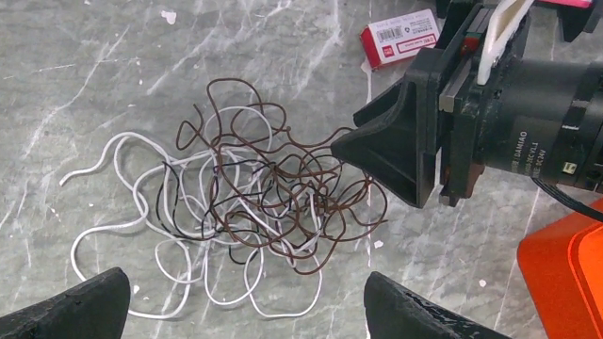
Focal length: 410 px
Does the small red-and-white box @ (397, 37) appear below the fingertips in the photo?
No.
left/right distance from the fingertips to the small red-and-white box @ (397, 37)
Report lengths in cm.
Right: 12.4 centimetres.
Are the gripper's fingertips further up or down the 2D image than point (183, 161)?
Down.
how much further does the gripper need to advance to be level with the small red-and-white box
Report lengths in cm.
28.1 centimetres.
